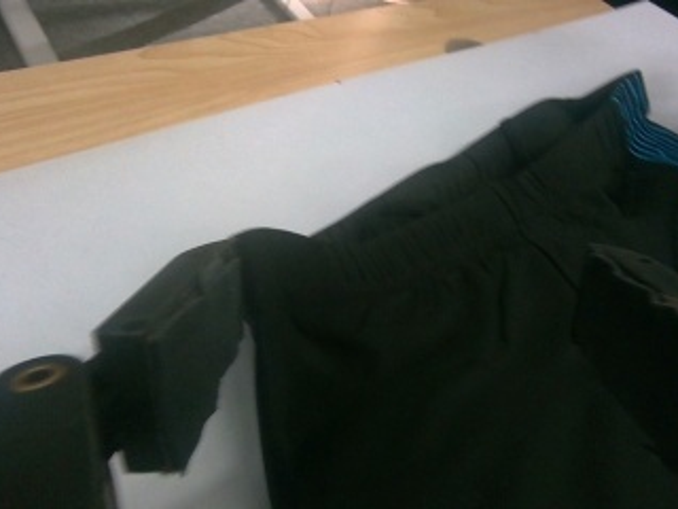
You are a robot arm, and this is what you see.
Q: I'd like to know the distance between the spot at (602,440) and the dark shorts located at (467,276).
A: 7.8 cm
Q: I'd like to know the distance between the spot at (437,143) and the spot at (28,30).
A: 135.9 cm
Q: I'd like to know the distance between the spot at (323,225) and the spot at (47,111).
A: 16.5 cm
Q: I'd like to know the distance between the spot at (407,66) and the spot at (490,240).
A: 15.0 cm
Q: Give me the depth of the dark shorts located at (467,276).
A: 19.3 cm
